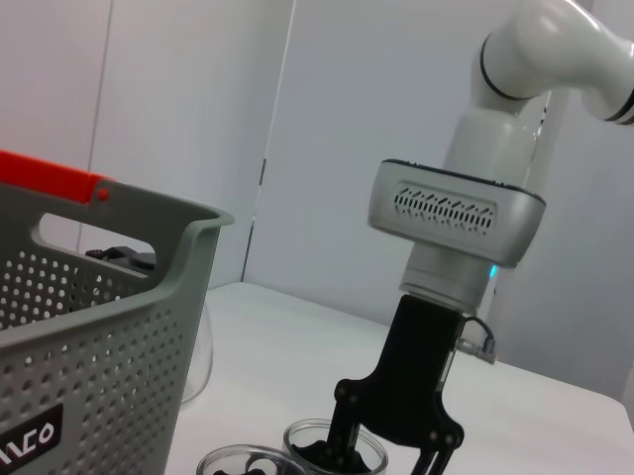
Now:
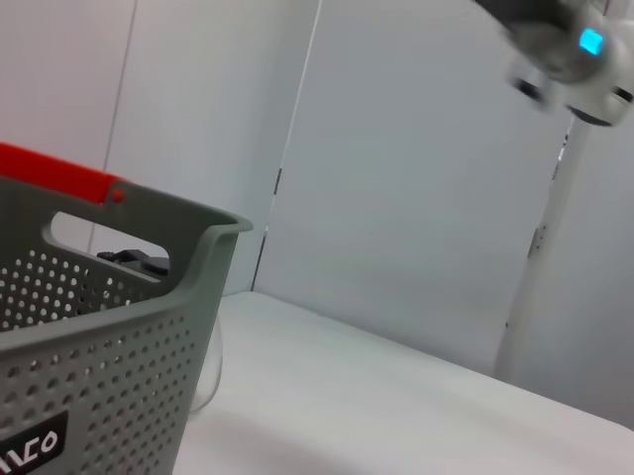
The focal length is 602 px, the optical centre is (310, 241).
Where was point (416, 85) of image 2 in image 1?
[394, 72]
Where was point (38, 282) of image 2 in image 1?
[29, 282]
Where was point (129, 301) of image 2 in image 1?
[118, 297]
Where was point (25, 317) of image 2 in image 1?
[18, 316]
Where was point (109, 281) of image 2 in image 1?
[98, 278]
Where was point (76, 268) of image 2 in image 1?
[66, 267]
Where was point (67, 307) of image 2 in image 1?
[59, 305]
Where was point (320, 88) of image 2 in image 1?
[300, 78]
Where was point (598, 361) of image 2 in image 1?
[581, 335]
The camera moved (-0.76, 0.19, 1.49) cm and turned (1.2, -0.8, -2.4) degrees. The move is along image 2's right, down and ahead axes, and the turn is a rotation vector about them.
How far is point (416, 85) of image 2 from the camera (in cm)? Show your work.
Same point in image 1: (394, 72)
Lens distortion: small
Corrected for the turn = (394, 72) rotated by (-1.2, 0.8, 2.4) degrees = (409, 89)
Parallax in x = 409 - 416 = -7 px, too small to triangulate
Depth by eye ≈ 89.5 cm
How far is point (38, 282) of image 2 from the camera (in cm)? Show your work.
Same point in image 1: (29, 282)
Lens distortion: small
Corrected for the turn = (29, 282) rotated by (-1.2, 0.8, 2.4) degrees = (37, 283)
Parallax in x = 37 - 38 = -1 px, too small to triangulate
Depth by eye ≈ 46.6 cm
